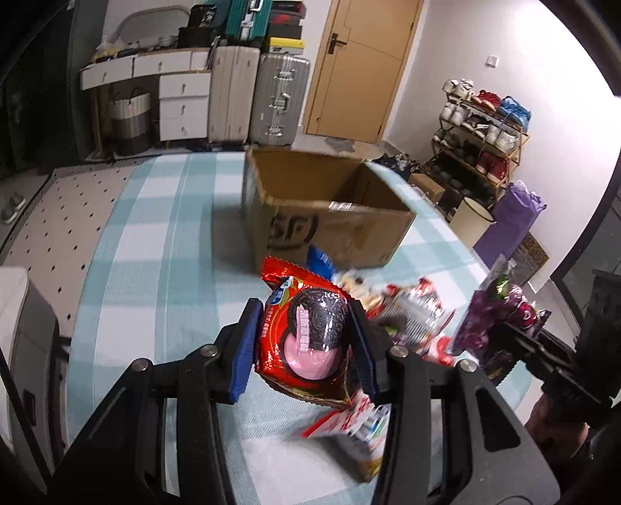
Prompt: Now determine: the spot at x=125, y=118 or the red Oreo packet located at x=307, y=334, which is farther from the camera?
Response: spot at x=125, y=118

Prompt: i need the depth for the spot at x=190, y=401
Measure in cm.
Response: 5.1

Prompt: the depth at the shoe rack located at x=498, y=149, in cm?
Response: 102.7

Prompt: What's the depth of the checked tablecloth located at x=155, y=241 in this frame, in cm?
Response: 29.1

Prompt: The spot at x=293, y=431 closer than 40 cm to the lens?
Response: yep

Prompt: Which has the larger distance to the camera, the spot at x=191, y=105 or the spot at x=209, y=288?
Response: spot at x=191, y=105

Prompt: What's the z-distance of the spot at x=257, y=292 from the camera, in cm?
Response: 27.3

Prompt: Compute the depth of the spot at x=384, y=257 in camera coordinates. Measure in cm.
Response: 33.1

